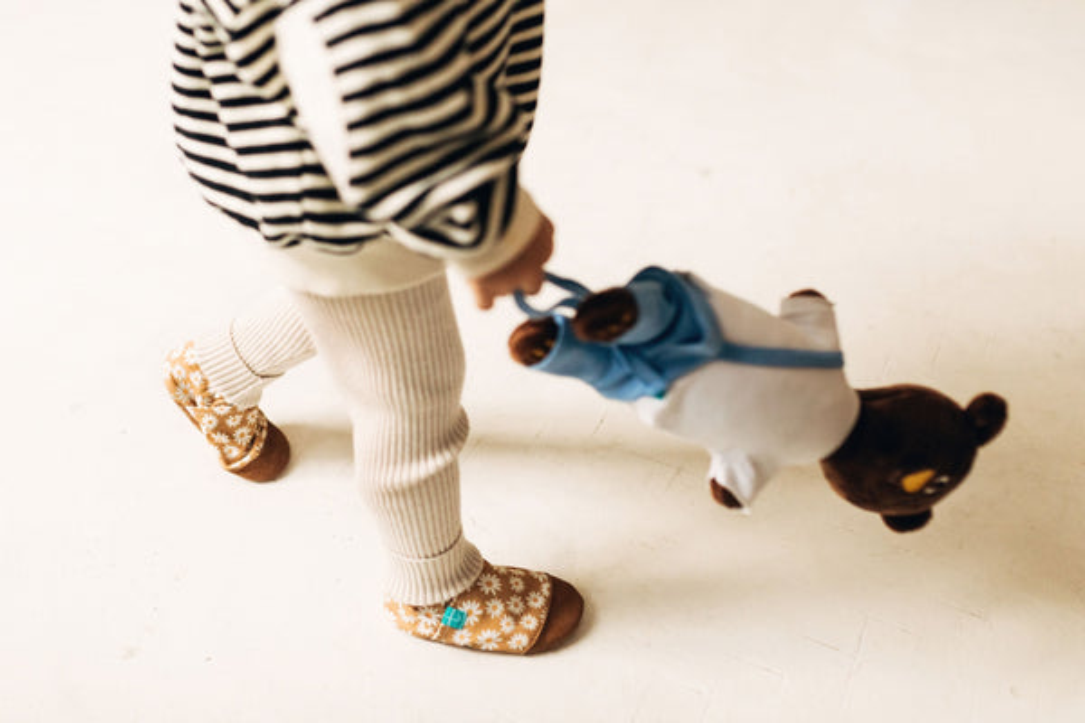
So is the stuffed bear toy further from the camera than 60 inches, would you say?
nope

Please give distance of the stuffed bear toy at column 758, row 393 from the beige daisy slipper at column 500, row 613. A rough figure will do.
around 12 inches

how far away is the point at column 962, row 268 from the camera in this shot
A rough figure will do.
around 48 inches

